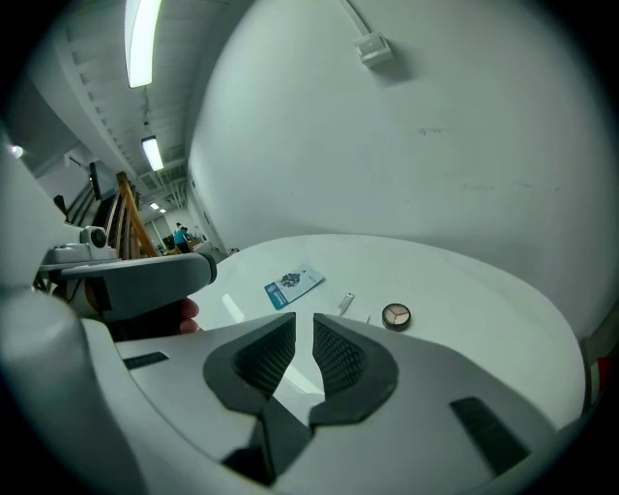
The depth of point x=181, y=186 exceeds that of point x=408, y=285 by 310.5 cm.
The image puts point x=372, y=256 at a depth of 41.4 cm.
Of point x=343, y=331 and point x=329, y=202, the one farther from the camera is point x=329, y=202.
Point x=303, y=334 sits 25.6 cm from the camera.
